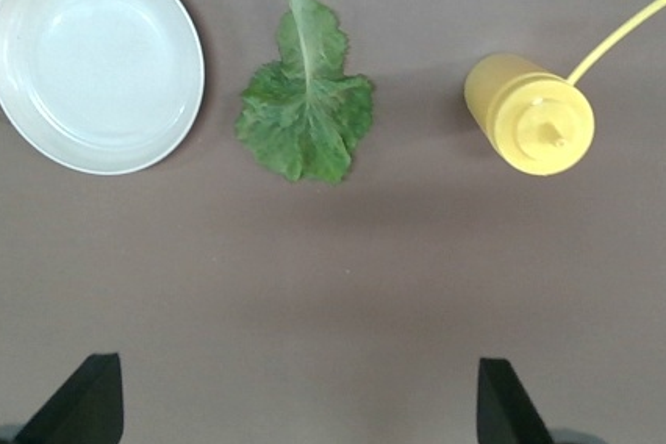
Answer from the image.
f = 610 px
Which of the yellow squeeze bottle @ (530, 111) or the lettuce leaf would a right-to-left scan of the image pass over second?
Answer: the lettuce leaf
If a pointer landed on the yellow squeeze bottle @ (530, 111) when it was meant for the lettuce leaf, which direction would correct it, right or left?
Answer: left
